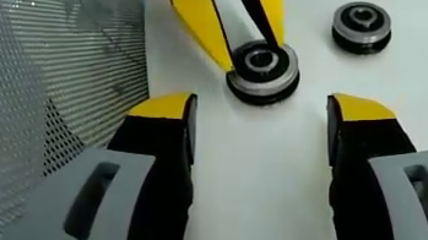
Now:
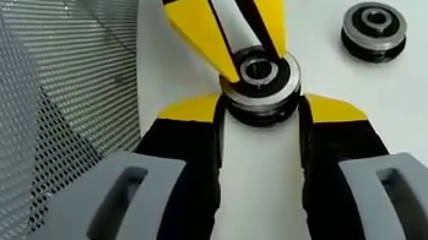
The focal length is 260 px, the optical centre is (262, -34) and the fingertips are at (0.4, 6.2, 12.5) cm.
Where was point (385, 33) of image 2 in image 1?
[371, 28]
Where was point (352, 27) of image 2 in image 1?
[341, 23]
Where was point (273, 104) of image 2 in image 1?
[275, 88]
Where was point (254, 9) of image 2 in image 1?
[258, 5]
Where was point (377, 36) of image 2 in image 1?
[364, 30]
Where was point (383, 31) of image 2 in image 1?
[369, 26]
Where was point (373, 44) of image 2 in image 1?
[360, 38]
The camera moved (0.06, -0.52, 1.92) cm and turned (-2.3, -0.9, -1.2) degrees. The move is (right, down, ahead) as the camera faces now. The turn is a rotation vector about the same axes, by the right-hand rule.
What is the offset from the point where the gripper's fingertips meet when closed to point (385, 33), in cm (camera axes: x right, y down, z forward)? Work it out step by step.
Match in image 1: (371, 28)
Lens distortion: too large to triangulate
Depth by eye ≈ 13.9 cm
Right of the camera ≈ 7.4 cm
Down from the camera ≈ 4.0 cm
Offset = (right, down, depth) − fingertips = (7.4, 4.0, 13.9) − (0.4, 6.2, 12.5) = (7.0, -2.2, 1.4) cm
Would the fingertips close on that exact spot? no
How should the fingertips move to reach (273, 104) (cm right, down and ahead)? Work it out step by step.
Match in image 1: (275, 88)
Lens distortion: too large to triangulate
Depth by eye ≈ 10.8 cm
Right of the camera ≈ 0.5 cm
Down from the camera ≈ 6.3 cm
Offset = (right, down, depth) − fingertips = (0.5, 6.3, 10.8) − (0.4, 6.2, 12.5) = (0.1, 0.1, -1.7) cm
Would the fingertips close on that exact spot? yes
